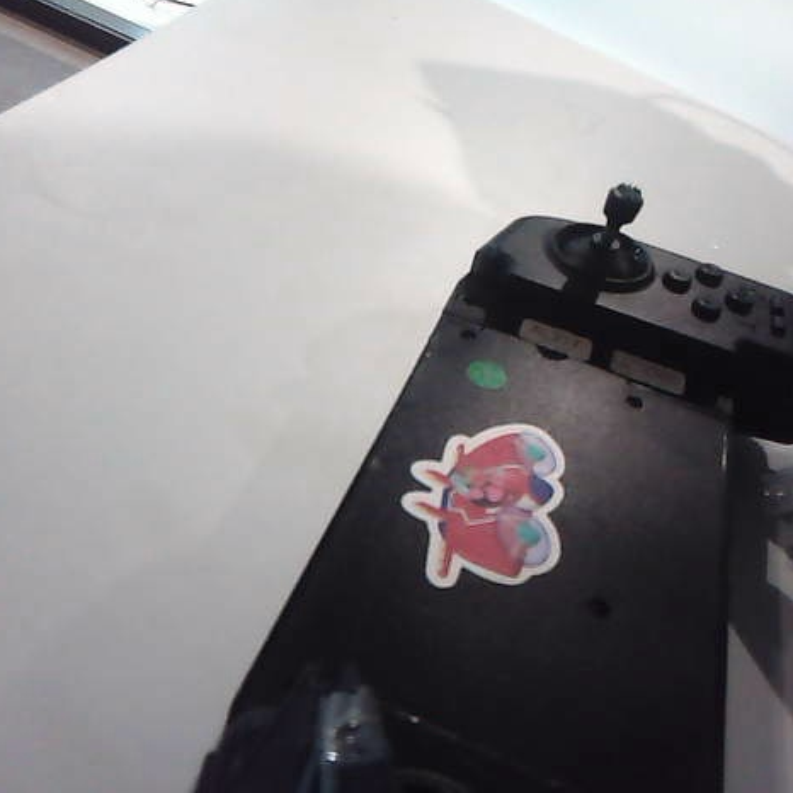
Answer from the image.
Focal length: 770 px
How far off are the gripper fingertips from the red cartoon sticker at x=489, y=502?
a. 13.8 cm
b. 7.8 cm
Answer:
b
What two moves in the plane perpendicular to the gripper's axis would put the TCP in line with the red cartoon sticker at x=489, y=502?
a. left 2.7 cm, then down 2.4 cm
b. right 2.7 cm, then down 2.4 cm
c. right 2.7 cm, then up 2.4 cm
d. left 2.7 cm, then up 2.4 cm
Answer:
b
